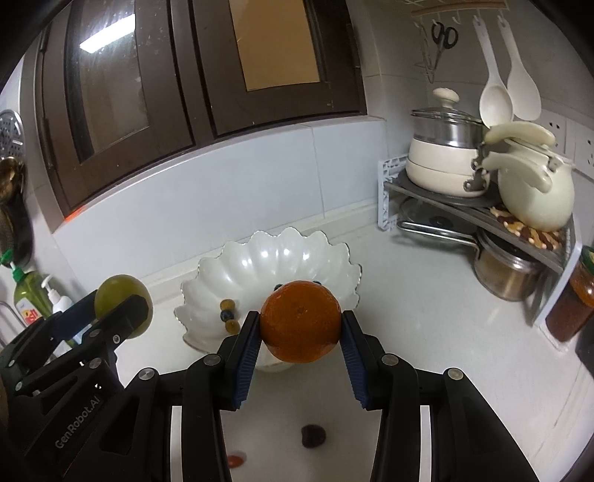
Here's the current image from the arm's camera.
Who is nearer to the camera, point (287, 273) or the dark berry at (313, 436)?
the dark berry at (313, 436)
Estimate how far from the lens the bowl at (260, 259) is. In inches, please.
approximately 17 inches
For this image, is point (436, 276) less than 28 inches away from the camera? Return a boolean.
true
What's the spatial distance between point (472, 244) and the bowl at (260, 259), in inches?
approximately 16 inches
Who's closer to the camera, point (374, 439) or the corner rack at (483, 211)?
point (374, 439)
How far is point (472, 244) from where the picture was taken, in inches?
approximately 13 inches
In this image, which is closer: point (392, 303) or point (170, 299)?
point (392, 303)
